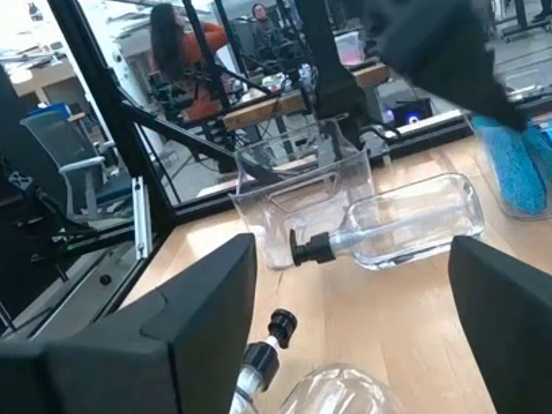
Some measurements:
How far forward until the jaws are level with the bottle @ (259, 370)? 15 cm
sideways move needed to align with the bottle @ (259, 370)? 5 cm left
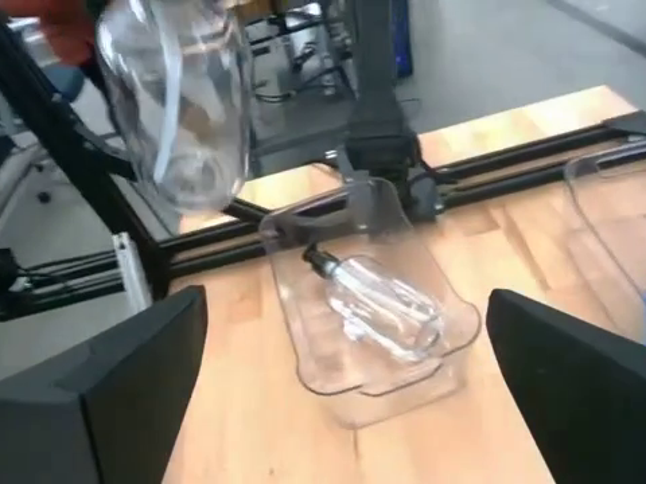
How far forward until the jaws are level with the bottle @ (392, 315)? 35 cm
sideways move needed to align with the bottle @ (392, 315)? 9 cm right
